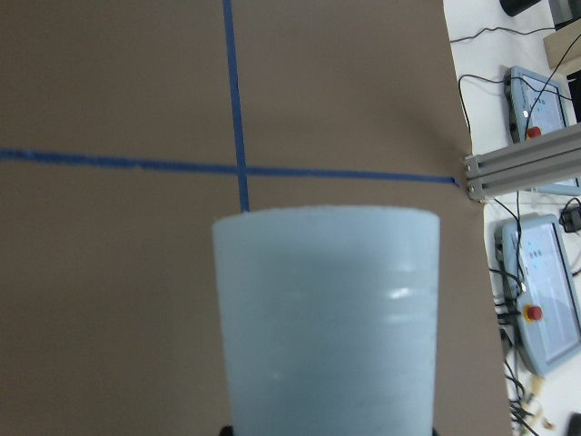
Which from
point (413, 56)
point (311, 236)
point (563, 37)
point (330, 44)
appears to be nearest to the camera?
point (311, 236)

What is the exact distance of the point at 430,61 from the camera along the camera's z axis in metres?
0.64

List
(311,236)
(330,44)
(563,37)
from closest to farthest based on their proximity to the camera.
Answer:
(311,236)
(330,44)
(563,37)

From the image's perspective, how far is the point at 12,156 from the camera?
1.053 ft

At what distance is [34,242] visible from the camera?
1.045 ft

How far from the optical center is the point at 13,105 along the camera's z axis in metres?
0.33

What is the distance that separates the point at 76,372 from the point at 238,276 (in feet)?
0.91

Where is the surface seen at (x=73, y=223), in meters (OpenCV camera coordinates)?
(-0.174, 0.006, 0.336)

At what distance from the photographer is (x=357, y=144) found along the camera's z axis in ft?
1.72

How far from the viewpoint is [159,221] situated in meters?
0.37

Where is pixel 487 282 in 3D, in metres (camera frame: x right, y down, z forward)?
(0.290, 0.096, 0.619)

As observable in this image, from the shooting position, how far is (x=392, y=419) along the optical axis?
0.341 ft

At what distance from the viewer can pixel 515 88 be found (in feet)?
3.06

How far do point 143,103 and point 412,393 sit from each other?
14.03 inches

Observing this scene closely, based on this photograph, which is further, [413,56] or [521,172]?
[413,56]

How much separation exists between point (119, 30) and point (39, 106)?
0.11 meters

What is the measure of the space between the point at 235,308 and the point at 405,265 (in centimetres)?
4.5

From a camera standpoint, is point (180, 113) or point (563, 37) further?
point (563, 37)

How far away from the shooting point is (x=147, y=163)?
0.38 metres

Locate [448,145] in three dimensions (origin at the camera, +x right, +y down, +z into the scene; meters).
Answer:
(0.233, -0.106, 0.626)

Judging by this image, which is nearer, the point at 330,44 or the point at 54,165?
the point at 54,165

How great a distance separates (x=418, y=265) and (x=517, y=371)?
2.731 ft

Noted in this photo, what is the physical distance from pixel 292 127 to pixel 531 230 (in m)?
0.64
